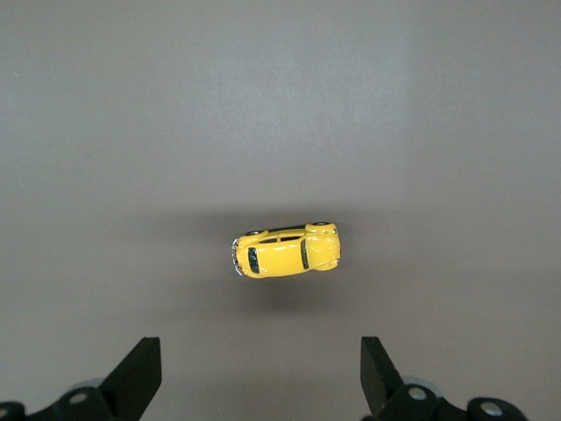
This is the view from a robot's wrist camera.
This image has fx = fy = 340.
range offset pixel [52, 322] behind pixel [144, 372]: 239 mm
the car near [285, 250] observed depth: 325 mm
lens-to-pixel [379, 110] distance: 331 mm
depth to pixel [437, 19]: 316 mm
distance from camera to pixel [532, 333]: 373 mm
pixel [470, 148] distance from viewpoint: 338 mm
